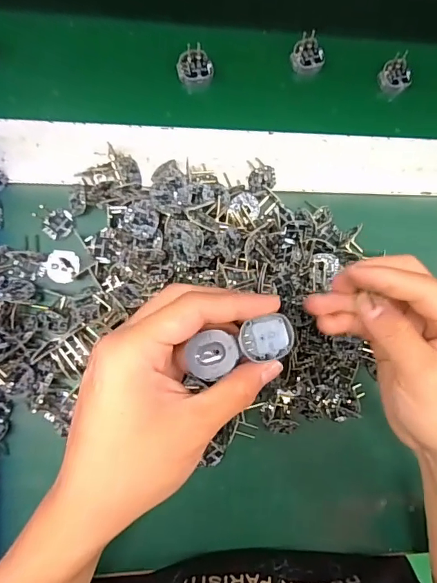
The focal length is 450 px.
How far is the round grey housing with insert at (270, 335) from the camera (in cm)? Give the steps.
Edge pixels: (237, 338), (295, 338)
Actual size ~ 3.1 cm
Size in the image = 295 - 237 = 58 px
Depth = focal length * actual size / size in the image = 450 * 3.1 / 58 = 24.1 cm
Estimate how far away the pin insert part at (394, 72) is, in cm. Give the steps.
Edge pixels: (397, 53), (397, 93)
Actual size ~ 3.5 cm
Size in the image = 93 - 53 = 40 px
Depth = focal length * actual size / size in the image = 450 * 3.5 / 40 = 39.4 cm
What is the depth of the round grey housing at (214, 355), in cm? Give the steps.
Edge pixels: (182, 355), (240, 355)
Actual size ~ 3.1 cm
Size in the image = 240 - 182 = 58 px
Depth = focal length * actual size / size in the image = 450 * 3.1 / 58 = 24.1 cm
